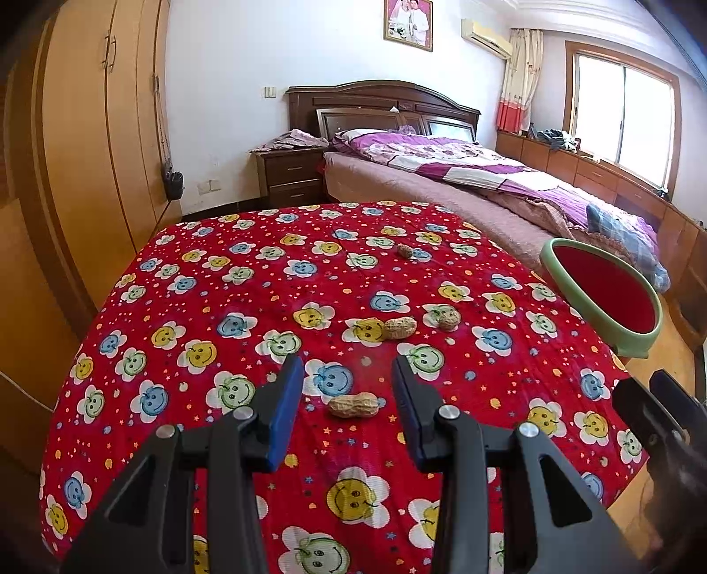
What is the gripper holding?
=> The gripper isn't holding anything; its jaws are open and empty.
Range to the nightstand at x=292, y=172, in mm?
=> 1635
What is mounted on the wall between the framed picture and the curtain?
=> An air conditioner
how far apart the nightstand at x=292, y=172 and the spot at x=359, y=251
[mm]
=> 1539
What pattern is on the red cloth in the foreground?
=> Smiley-faced flowers and small dots
